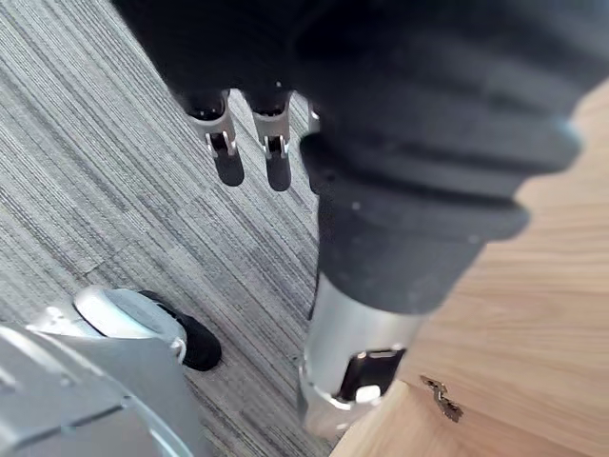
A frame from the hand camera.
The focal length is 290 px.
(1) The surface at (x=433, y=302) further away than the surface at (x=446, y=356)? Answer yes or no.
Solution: no
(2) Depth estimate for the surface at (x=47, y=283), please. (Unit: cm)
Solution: 45.8 centimetres
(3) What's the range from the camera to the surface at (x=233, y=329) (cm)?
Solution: 57.1 centimetres
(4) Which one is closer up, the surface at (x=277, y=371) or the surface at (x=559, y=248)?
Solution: the surface at (x=559, y=248)
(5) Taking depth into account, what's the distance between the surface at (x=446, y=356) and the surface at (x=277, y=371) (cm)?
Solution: 32.7 centimetres
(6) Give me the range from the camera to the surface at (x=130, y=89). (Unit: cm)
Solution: 54.9 centimetres
